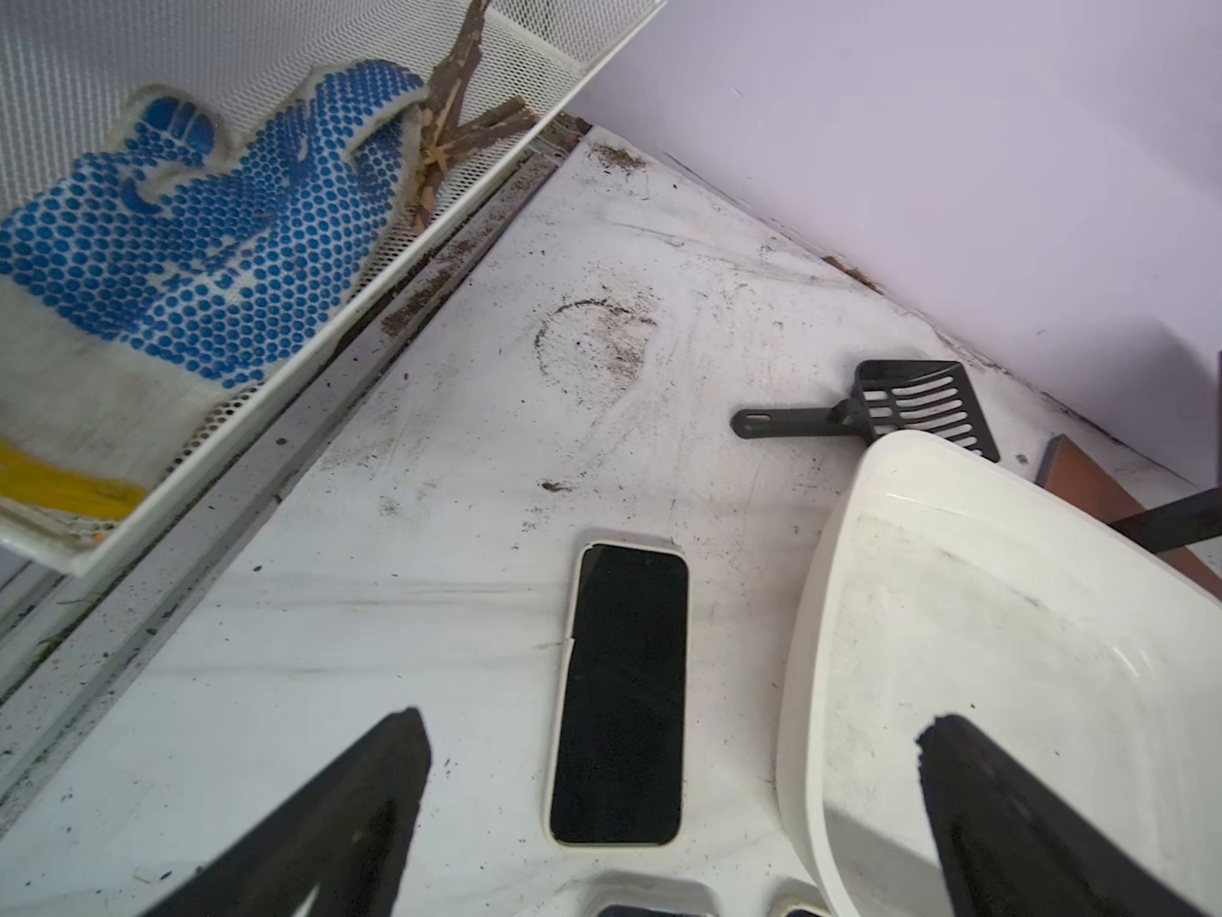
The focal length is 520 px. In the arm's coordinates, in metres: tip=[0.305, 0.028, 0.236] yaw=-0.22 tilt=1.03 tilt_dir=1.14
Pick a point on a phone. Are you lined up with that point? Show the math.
Phone: pixel (613, 804)
Where the gripper would land if lowered vertically: (548, 761)
Gap right in the picture: about 0.036 m
Gap up in the picture: about -0.019 m
Picture right, in the arm's axes = (cos(yaw), sin(yaw)) = (cos(-0.22), sin(-0.22)) = (0.976, -0.218)
Picture up, in the arm's axes = (-sin(yaw), cos(yaw)) = (0.218, 0.976)
Move = gap right * picture right + gap up * picture up = 0.036 * (0.976, -0.218) + (-0.019) * (0.218, 0.976) = (0.031, -0.026) m
Goal = tip + move = (0.305, 0.028) + (0.031, -0.026) = (0.336, 0.002) m
Distance to move = sqrt(0.031^2 + (-0.026)^2) = 0.040 m
Lined up (within 0.02 m)? 0.040 >= 0.02, so no
